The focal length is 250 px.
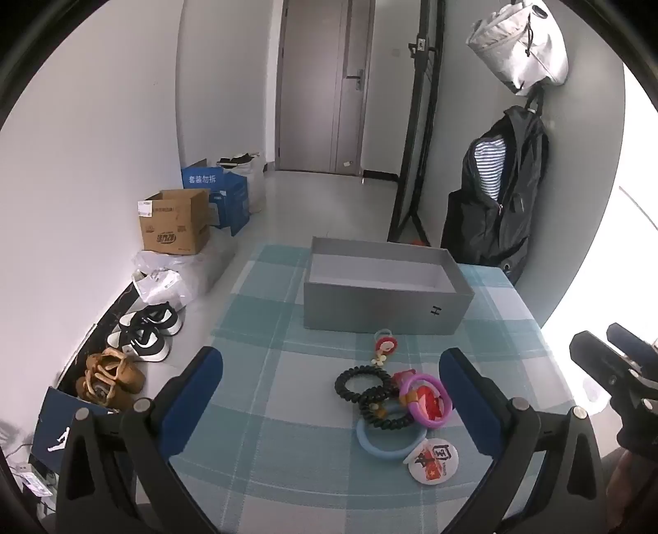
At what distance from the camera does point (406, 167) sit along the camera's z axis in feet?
3.041

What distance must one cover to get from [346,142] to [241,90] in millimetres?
1111

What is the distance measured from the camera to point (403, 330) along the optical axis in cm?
26.8

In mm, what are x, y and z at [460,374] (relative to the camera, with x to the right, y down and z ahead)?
(51, 37, 85)

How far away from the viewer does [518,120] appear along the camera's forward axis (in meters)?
0.315

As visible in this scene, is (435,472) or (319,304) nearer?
(435,472)

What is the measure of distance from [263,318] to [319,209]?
143.1 centimetres

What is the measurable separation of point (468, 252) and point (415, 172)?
93.4 cm

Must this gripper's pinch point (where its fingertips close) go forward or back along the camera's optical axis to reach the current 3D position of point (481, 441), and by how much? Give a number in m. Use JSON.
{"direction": "back", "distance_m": 0.069}

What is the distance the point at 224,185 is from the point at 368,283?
3.385ft

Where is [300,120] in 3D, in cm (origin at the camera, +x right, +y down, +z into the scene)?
(-28.2, -151.5, 205.8)

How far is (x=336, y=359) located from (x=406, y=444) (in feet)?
0.354

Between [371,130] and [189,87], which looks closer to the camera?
[189,87]

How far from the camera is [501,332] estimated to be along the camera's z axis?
0.900ft

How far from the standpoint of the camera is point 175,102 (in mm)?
814

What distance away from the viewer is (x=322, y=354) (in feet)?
0.805

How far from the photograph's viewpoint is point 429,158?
126.5 cm

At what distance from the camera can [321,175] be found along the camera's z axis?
2312mm

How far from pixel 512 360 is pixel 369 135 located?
2.349m

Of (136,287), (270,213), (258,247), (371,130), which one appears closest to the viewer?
(258,247)

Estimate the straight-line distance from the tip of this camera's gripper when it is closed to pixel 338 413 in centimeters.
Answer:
10.3

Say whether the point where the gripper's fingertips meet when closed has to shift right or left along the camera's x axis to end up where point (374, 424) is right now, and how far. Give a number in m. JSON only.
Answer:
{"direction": "right", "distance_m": 0.035}

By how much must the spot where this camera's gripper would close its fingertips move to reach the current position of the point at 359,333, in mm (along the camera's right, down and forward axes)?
(33, 24, 141)

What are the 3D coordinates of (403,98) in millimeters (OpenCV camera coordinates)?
(668, -1649, 1798)

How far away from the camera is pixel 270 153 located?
2254 mm

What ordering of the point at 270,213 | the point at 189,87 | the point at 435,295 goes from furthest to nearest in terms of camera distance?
the point at 270,213
the point at 189,87
the point at 435,295

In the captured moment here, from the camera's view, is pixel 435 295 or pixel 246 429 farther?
pixel 435 295
